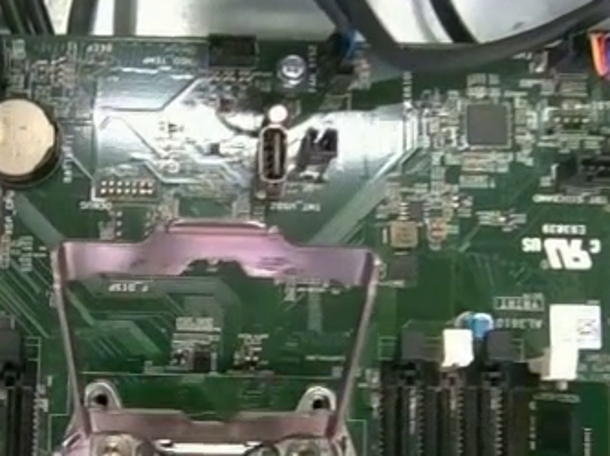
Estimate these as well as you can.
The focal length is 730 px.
The point at 222,361 has a depth from the camera of eighteen centimetres.
The range from the camera to the point at 435,52 is twenty centimetres.
distance from the point at 555,57 to the point at 61,114 is roughly thirteen centimetres
The point at 138,257 is at a depth of thirteen centimetres.
From the look of it, the point at 568,28 is twenty centimetres from the camera.
The point at 61,114 lies at roughly nineteen centimetres from the camera.
The range from the camera to the point at 555,57 is twenty-one centimetres.
